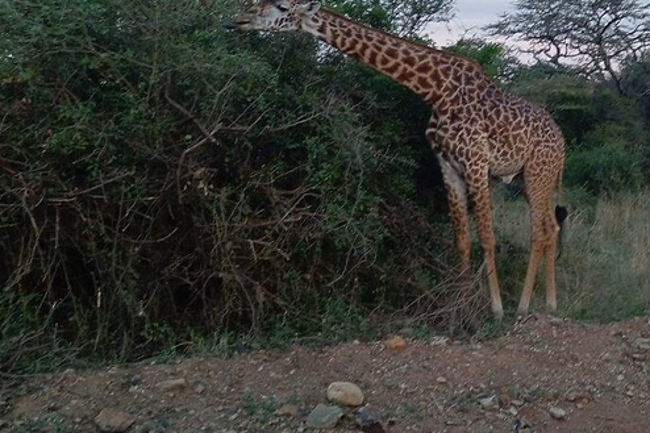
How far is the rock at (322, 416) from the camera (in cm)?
592.2
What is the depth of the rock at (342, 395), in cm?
616.0
